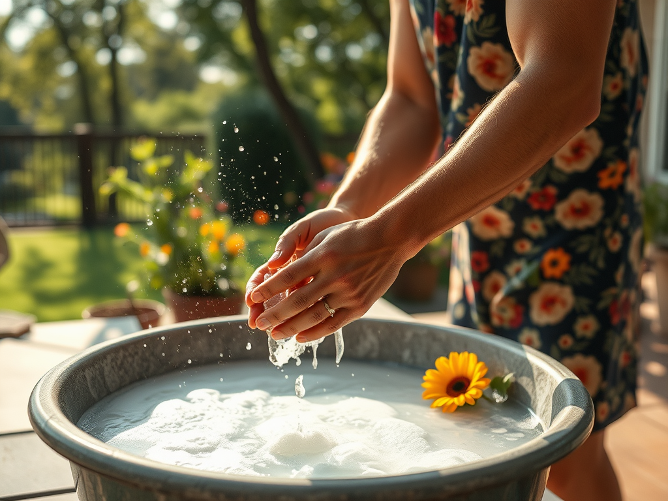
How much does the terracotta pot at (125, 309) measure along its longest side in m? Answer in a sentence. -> Judging from the image, the terracotta pot at (125, 309) is about 0.23 meters long.
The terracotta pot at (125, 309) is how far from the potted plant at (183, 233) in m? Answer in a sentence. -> As the crow flies, the potted plant at (183, 233) to the terracotta pot at (125, 309) is 0.34 meters.
